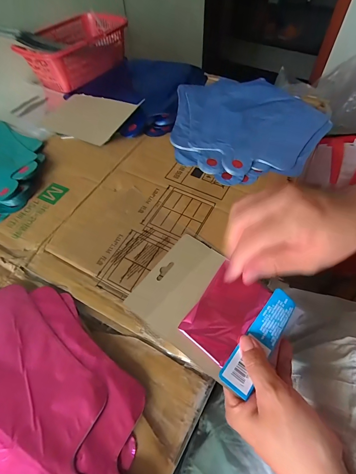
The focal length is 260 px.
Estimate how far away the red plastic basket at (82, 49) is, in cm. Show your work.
Edges: (33, 73), (128, 22)
True span ~ 22.0 cm
Apparent span = sqrt((128 - 33)**2 + (73 - 22)**2) = 108 px
Depth = focal length * true span / apparent span = 260 * 22.0 / 108 = 53.0 cm
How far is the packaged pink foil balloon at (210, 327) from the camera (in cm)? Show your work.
Edges: (153, 268), (272, 354)
True span ~ 15.5 cm
Apparent span = sqrt((272 - 153)**2 + (354 - 268)**2) = 147 px
Depth = focal length * true span / apparent span = 260 * 15.5 / 147 = 27.4 cm
